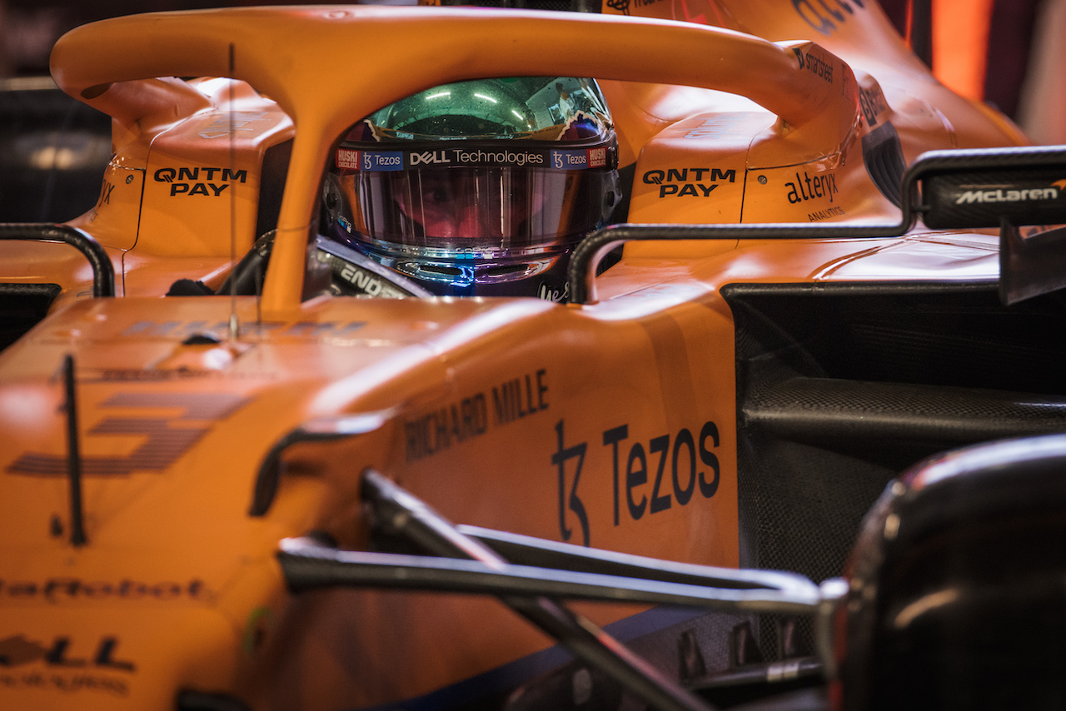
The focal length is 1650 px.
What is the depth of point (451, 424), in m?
1.054
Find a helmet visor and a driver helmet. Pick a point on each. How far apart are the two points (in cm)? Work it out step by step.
Helmet visor: pixel (475, 207), depth: about 142.7 cm
Driver helmet: pixel (478, 183), depth: about 142.5 cm
Gap in the image plane: about 2.0 cm
Depth gap = 142.7 - 142.5 = 0.2 cm
Total distance = sqrt(gap in the image plane^2 + depth gap^2) = sqrt(2.0^2 + 0.2^2) = 2.0 cm
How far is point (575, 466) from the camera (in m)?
1.150
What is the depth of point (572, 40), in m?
1.286
